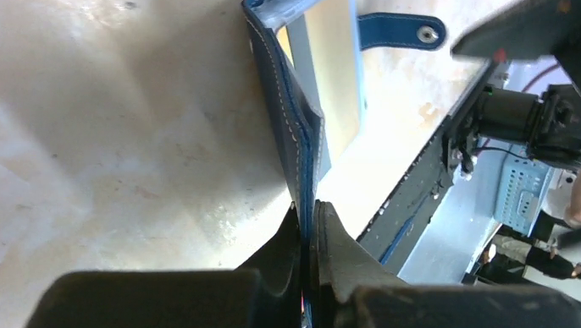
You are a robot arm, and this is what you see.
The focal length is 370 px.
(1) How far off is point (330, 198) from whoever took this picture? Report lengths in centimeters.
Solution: That's 24.8 cm.
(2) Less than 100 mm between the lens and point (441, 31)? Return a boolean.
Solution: False
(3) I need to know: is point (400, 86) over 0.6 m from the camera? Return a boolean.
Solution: False
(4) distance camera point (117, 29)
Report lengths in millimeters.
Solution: Point (117, 29) sits about 115 mm away.
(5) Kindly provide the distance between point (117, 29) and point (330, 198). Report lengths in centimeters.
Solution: Close to 16.9 cm.
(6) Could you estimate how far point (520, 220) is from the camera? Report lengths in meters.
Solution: Maybe 0.787 m.
